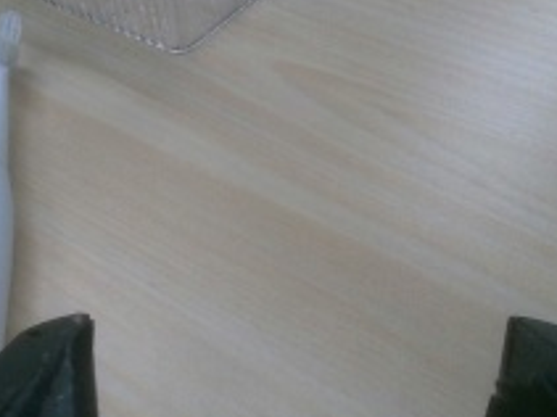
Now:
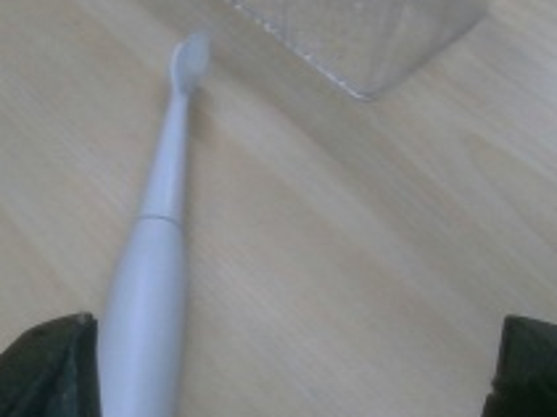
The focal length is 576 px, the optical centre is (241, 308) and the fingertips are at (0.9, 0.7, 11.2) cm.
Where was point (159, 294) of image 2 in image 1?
out of view
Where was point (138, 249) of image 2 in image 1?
out of view
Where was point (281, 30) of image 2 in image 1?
[99, 17]
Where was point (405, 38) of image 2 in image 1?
[208, 0]
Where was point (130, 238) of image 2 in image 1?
out of view
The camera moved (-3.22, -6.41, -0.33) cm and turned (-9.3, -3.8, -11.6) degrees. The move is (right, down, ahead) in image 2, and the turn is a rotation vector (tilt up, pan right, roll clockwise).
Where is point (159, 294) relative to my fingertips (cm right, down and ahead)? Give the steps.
Match in image 1: out of view, so can't triangulate
Estimated depth ≈ 16.8 cm
Right of the camera = (x − centre x) × depth / focal length = (159 − 241) × 16.8 / 576 = -2.4 cm
Down from the camera = (y − centre y) × depth / focal length = (294 − 308) × 16.8 / 576 = -0.4 cm
Offset = (right, down, depth) − fingertips = (-2.4, -0.4, 16.8) − (0.9, 0.7, 11.2) = (-3.3, -1.1, 5.6) cm
Would the fingertips close on that exact spot? no
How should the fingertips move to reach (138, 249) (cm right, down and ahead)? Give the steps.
Match in image 1: out of view, so can't triangulate
Estimated depth ≈ 17.4 cm
Right of the camera = (x − centre x) × depth / focal length = (138 − 241) × 17.4 / 576 = -3.1 cm
Down from the camera = (y − centre y) × depth / focal length = (249 − 308) × 17.4 / 576 = -1.8 cm
Offset = (right, down, depth) − fingertips = (-3.1, -1.8, 17.4) − (0.9, 0.7, 11.2) = (-4.0, -2.5, 6.2) cm
Would the fingertips close on that exact spot? no
